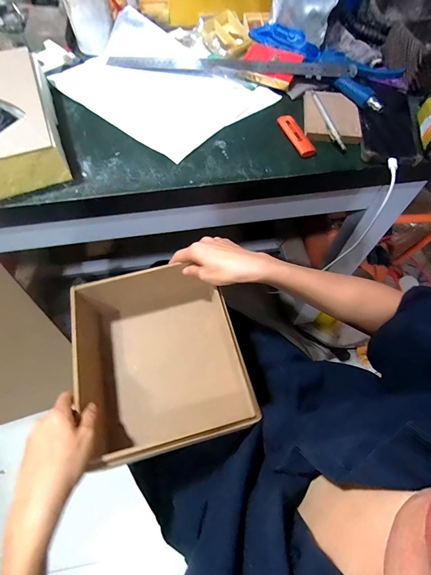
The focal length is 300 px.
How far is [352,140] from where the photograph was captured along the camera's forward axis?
42.9cm

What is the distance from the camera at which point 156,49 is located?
51.4 centimetres

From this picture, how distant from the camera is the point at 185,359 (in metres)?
0.493

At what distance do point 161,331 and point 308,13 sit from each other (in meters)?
0.590

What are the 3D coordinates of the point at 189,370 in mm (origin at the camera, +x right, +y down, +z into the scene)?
(-43, 135, 483)

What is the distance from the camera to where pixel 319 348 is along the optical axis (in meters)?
1.050

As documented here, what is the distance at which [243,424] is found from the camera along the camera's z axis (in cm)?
35.9

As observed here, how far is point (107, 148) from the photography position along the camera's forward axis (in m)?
0.429

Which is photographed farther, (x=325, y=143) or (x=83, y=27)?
(x=83, y=27)

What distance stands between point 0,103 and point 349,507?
58.3 centimetres

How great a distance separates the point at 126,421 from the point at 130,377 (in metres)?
0.065

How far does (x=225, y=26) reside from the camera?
53.9 centimetres

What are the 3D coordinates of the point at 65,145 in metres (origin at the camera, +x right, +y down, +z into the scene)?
(-0.217, -0.205, 0.429)

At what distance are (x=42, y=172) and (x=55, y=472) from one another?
1.133 ft

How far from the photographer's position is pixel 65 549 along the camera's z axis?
777mm

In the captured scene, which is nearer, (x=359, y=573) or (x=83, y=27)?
(x=359, y=573)

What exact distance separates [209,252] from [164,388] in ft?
0.745

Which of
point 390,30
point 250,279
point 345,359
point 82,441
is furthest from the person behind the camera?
point 345,359

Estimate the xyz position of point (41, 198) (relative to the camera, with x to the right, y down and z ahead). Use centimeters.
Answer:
(-22.7, -11.6, 38.6)

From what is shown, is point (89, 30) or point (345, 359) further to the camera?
point (345, 359)

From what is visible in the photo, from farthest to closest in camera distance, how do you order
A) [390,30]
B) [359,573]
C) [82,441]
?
[390,30] > [82,441] > [359,573]

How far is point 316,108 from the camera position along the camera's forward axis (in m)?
0.456

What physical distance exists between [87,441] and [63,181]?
0.324 m
